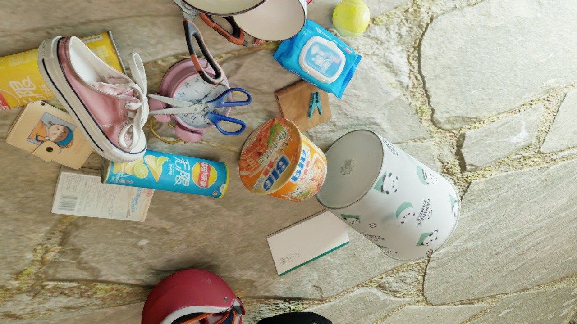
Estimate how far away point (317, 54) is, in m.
0.713
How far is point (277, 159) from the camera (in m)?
0.740
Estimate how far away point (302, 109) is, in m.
0.805
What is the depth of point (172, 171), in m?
0.699
